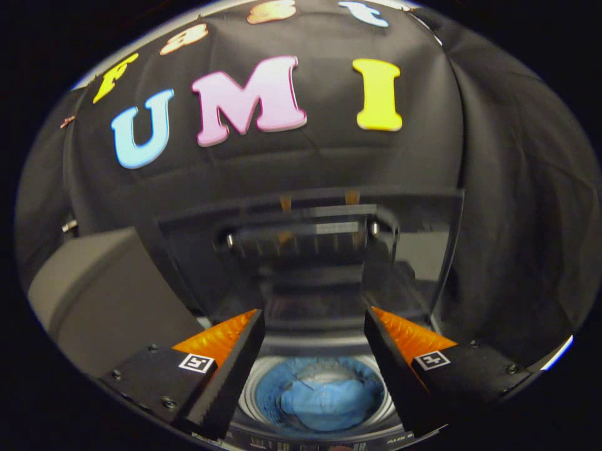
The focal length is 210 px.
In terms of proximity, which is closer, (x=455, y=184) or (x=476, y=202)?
(x=476, y=202)

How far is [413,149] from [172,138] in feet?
2.759

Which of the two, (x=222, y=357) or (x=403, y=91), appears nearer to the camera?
(x=222, y=357)

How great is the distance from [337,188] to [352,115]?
0.287 meters

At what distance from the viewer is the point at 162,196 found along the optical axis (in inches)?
25.35

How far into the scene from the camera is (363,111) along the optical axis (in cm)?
53.8

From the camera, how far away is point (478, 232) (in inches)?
22.17

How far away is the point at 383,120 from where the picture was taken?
1.803 ft

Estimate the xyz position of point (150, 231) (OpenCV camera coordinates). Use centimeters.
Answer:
(-64.1, 2.0, 70.0)

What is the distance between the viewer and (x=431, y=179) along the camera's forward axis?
0.635 meters

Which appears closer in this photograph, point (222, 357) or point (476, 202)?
point (222, 357)

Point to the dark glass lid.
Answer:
(310, 250)

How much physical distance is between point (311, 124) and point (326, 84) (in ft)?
0.560

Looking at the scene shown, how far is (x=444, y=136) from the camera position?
21.80 inches

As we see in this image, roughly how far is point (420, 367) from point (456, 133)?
871 mm

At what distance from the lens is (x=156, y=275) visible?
0.868 feet

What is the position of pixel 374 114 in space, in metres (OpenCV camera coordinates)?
(0.228, -0.415, 0.542)

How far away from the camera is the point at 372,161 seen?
0.617 metres
